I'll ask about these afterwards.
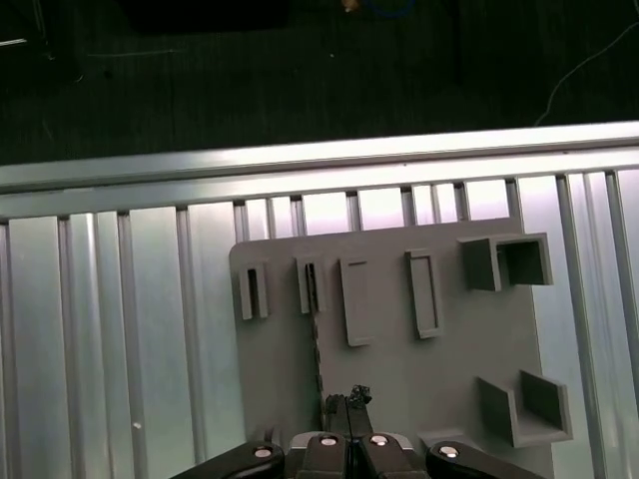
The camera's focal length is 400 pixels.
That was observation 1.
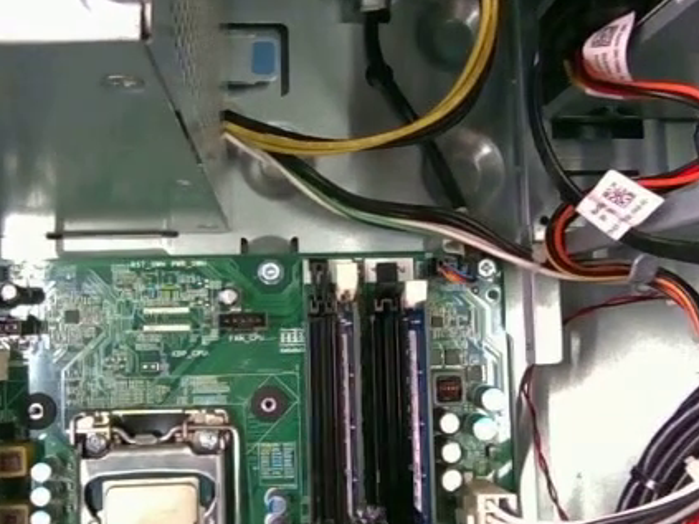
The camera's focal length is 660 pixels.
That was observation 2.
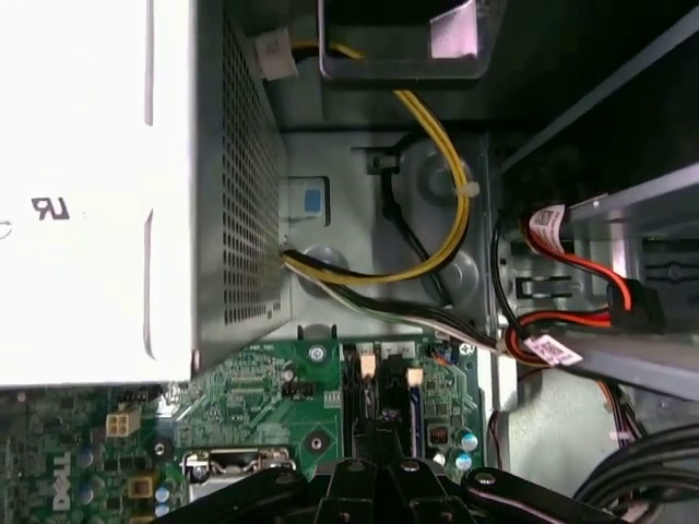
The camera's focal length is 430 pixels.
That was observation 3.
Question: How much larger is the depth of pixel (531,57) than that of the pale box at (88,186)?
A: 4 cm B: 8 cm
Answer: B

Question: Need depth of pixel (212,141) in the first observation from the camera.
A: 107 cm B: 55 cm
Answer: A

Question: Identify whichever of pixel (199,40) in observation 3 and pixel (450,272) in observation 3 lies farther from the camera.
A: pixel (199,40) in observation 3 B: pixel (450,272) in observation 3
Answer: B

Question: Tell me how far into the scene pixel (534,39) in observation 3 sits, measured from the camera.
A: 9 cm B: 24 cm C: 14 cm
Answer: C

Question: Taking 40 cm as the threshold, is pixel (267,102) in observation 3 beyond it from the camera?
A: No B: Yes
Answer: A

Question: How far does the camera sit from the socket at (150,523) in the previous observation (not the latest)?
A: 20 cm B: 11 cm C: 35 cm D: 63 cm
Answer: A

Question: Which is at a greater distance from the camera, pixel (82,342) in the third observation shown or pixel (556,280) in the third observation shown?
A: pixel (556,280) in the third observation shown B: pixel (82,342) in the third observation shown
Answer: A

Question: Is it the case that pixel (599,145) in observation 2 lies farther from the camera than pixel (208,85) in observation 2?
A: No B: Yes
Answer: B

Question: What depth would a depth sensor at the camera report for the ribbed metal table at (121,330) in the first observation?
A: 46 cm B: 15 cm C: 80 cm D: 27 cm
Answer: D

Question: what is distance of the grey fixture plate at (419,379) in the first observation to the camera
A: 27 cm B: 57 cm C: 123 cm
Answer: A

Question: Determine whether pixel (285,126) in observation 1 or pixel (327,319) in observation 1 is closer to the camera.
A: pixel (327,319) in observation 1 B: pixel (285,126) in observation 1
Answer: A

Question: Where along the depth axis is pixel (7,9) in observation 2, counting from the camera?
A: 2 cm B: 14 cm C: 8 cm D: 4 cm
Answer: C

